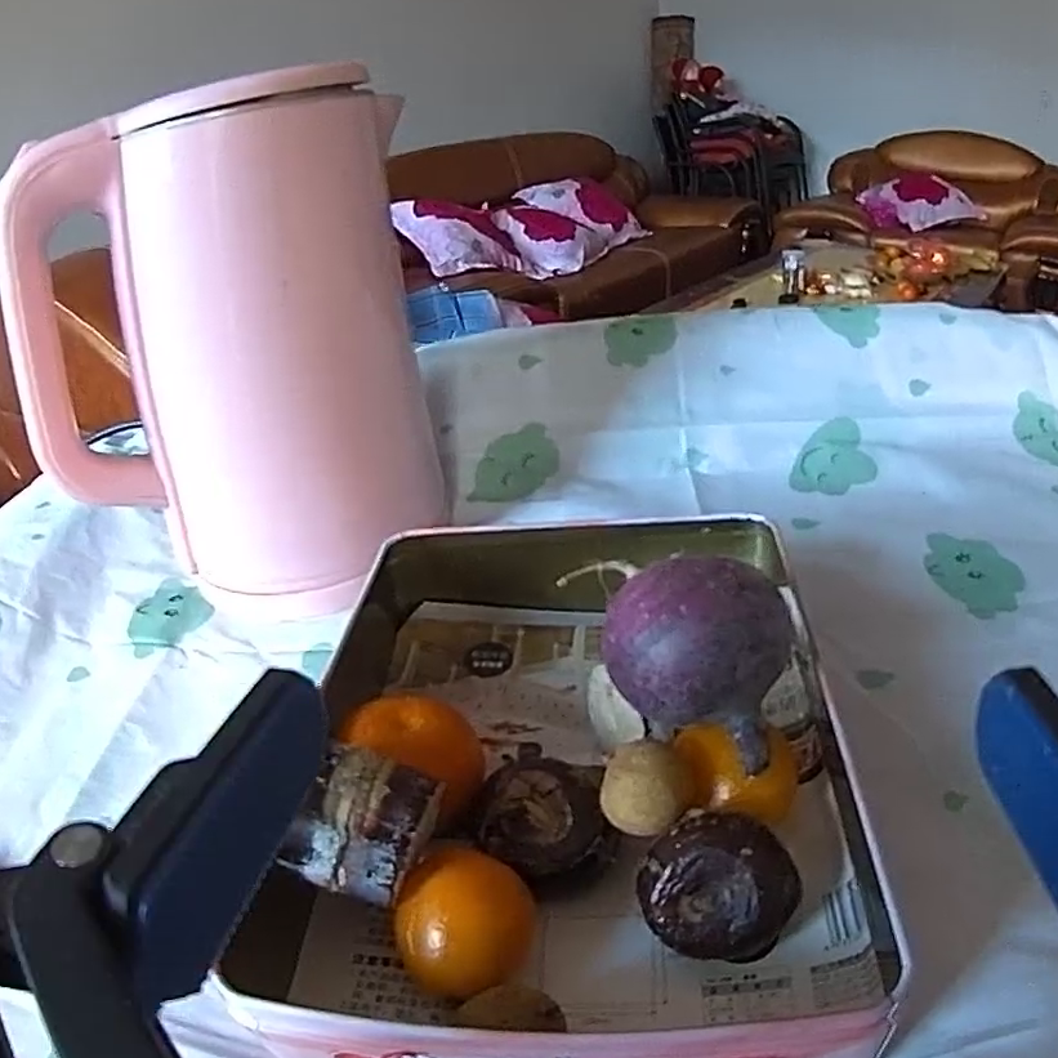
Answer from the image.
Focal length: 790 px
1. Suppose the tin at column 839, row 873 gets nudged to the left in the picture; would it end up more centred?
Yes
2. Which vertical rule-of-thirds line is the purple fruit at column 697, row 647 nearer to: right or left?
Right
